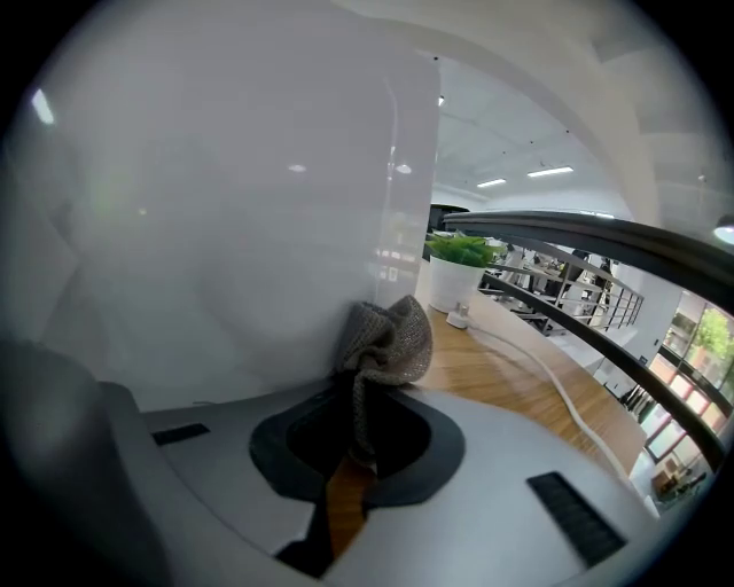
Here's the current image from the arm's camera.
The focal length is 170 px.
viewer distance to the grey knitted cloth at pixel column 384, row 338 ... 0.097 meters
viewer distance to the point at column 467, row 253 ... 0.252 meters
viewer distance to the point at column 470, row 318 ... 0.307 meters
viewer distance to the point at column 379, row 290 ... 0.109 meters
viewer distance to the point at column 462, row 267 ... 0.266 meters
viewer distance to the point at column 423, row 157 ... 0.079 meters
